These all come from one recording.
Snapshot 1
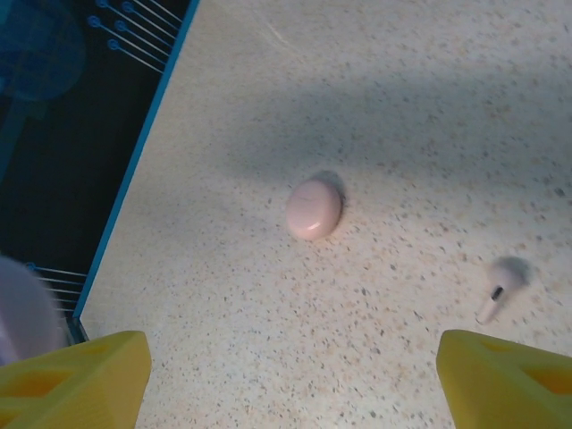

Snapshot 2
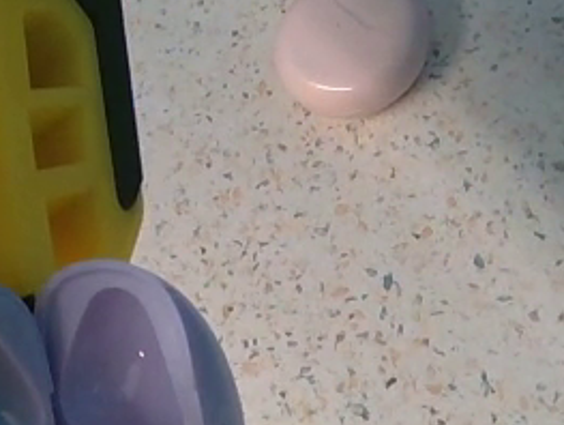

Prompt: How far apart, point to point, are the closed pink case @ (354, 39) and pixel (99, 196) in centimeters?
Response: 16.7 cm

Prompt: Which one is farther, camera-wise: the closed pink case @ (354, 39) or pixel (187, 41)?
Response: Pixel (187, 41)

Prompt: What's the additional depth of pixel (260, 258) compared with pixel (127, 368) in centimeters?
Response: 17.7 cm

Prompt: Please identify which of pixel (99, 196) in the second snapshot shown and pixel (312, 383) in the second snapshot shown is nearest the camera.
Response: Pixel (99, 196) in the second snapshot shown

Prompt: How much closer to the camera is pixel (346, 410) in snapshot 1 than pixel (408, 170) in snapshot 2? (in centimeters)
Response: 3.8 cm

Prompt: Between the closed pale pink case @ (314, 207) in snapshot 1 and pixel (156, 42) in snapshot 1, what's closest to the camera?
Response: The closed pale pink case @ (314, 207) in snapshot 1

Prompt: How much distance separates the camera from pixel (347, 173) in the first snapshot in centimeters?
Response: 27.8 cm

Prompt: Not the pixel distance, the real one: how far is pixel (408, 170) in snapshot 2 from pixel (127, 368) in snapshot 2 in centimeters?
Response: 18.0 cm

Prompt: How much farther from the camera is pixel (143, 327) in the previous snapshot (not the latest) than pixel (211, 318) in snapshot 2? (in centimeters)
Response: 17.4 cm

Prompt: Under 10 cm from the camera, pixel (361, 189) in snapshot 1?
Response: No

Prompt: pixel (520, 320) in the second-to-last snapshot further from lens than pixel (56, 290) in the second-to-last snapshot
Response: No

